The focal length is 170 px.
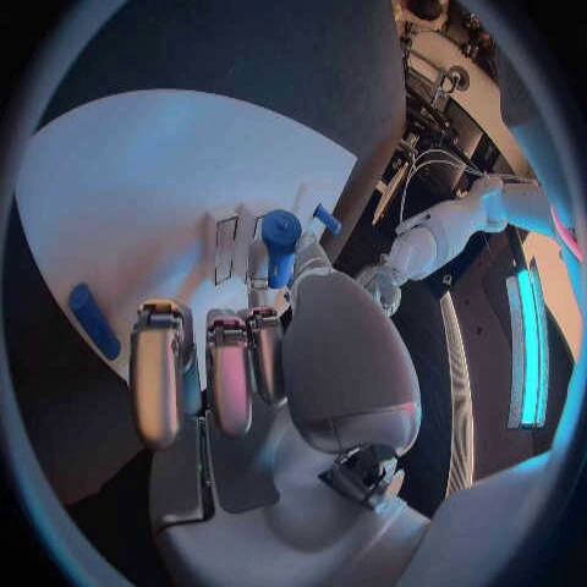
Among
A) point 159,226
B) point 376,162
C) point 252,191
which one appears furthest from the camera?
point 376,162

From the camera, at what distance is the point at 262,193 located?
14.1cm

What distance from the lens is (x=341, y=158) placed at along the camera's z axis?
0.707 ft

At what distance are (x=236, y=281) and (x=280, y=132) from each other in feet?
0.446

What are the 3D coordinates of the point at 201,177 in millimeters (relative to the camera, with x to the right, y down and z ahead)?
(-57, -59, 88)

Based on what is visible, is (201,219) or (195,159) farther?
(201,219)

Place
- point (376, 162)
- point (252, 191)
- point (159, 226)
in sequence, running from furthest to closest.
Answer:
point (376, 162) > point (252, 191) > point (159, 226)

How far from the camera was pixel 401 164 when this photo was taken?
1.048 meters

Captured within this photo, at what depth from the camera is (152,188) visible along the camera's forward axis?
0.066 metres

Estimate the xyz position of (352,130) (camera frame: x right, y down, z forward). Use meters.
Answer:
(0.095, -0.195, 0.192)

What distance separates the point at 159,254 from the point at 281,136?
0.120 meters

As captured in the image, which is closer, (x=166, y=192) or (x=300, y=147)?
(x=166, y=192)

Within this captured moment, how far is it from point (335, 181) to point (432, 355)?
1829 mm

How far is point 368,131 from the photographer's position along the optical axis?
0.231 m

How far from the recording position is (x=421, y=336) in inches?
51.72

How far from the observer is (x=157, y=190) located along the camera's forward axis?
69mm

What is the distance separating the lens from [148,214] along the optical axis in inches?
2.83

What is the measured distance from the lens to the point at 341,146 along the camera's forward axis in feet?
0.640

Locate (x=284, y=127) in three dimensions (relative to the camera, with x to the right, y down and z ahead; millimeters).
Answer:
(-4, -109, 111)

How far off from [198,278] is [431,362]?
189.1 cm

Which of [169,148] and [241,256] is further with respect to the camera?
[241,256]

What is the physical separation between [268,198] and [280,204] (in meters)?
0.023

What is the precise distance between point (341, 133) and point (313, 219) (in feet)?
0.374
